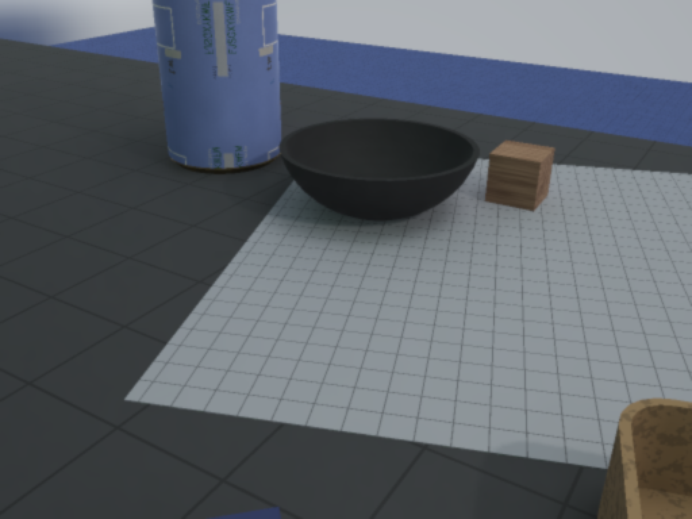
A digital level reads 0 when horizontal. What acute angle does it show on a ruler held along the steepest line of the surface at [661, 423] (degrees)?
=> 90 deg
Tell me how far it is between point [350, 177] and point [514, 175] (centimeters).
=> 9.3 cm
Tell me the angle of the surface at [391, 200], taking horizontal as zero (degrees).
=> 59 deg
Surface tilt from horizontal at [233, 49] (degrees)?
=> 90 deg
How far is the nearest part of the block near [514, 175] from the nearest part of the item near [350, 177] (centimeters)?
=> 0.8 cm
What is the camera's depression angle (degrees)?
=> 27 deg
